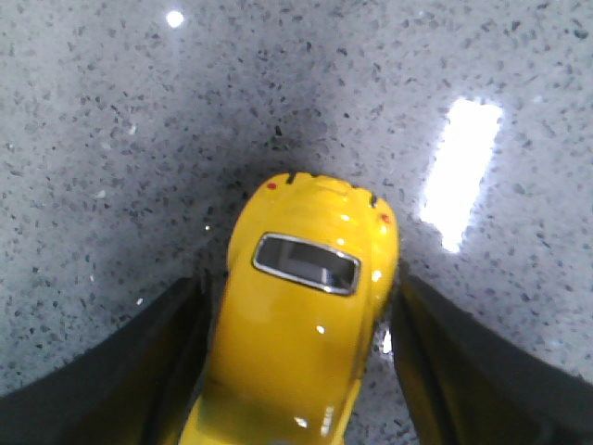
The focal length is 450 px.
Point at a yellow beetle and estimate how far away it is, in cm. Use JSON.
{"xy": [313, 247], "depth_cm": 10.9}
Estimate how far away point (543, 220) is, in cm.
13.3
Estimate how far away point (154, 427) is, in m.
0.085
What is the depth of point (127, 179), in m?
0.149
